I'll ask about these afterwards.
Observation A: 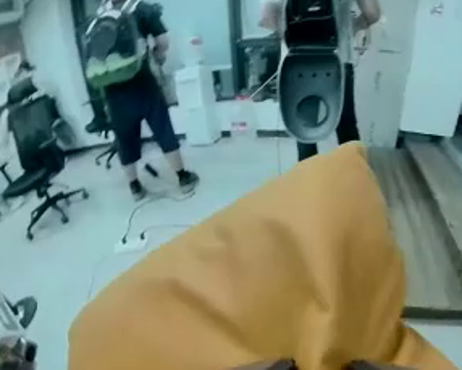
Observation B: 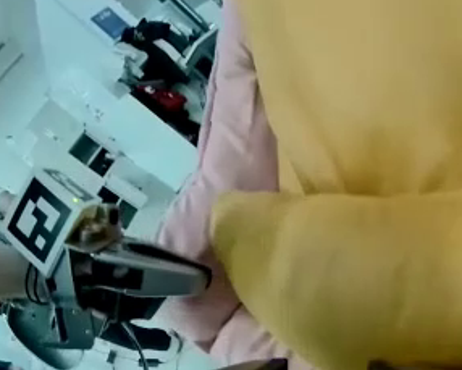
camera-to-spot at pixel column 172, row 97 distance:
9.4 feet.
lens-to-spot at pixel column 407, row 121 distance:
0.4 feet.
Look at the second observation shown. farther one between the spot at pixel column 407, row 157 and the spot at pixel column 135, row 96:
The spot at pixel column 135, row 96.
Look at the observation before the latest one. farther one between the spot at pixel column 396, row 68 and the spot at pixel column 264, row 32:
The spot at pixel column 264, row 32.
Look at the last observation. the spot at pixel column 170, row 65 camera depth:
9.3 feet.
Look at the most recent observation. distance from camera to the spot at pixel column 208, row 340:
1.1 feet.
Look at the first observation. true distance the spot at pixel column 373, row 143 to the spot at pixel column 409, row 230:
4.1 feet.
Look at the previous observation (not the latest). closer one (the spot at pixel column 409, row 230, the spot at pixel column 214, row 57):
The spot at pixel column 409, row 230.
